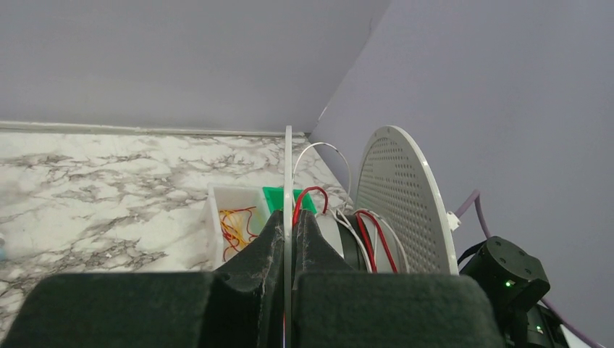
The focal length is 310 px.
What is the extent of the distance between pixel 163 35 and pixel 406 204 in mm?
645

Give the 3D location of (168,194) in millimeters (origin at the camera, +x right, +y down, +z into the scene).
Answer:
(-298, 36, 657)

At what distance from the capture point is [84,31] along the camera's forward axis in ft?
1.820

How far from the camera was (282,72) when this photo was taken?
2.805ft

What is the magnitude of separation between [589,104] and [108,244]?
0.895 metres

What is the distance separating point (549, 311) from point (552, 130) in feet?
1.294

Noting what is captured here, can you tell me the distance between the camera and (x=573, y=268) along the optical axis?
60.6 cm

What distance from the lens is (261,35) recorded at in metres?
0.738

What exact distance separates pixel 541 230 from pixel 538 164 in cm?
13.5

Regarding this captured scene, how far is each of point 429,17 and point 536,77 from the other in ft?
0.987

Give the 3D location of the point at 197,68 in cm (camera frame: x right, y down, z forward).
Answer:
(-26.0, -25.1, 72.0)

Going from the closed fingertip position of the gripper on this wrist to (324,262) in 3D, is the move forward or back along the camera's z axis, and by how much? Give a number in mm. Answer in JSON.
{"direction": "back", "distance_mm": 65}

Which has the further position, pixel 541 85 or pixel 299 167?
pixel 299 167

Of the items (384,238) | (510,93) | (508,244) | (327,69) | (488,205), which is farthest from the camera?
(327,69)

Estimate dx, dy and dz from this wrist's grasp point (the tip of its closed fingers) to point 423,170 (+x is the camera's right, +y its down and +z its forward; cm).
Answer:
(6.5, -2.2, 0.9)

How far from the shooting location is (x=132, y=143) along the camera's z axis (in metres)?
0.707

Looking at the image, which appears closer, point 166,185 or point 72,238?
point 72,238

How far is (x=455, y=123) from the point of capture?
756 millimetres

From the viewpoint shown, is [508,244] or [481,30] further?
[481,30]

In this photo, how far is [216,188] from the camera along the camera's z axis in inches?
24.75

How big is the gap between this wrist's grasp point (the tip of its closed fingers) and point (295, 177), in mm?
755

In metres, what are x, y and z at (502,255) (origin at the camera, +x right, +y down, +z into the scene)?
(0.203, 0.082, 0.329)

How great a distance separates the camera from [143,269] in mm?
527

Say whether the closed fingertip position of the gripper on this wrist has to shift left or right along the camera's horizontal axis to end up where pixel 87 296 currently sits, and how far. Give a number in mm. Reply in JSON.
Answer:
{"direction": "left", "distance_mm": 16}

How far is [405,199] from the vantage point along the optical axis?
0.180 metres

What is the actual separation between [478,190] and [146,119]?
0.804 m

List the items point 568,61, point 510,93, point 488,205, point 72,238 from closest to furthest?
point 72,238 → point 568,61 → point 510,93 → point 488,205
